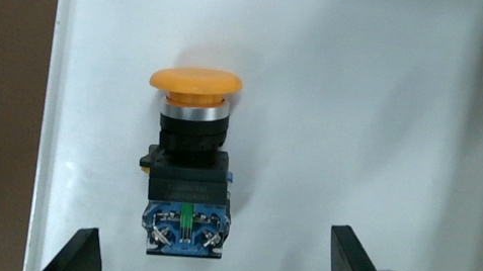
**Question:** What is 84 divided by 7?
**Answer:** 12

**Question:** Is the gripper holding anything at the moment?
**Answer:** No, the gripper's jaws are open and not holding anything.

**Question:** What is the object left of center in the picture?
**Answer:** It is a push button switch with a mushroom-shaped cap.

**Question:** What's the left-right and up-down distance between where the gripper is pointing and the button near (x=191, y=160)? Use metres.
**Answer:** left: 0.013 and up: 0.023

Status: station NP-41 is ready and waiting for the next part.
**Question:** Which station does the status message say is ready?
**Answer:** NP-41

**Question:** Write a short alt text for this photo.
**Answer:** An orange-capped push button switch lies on a plain white surface, seen from a gripper camera.

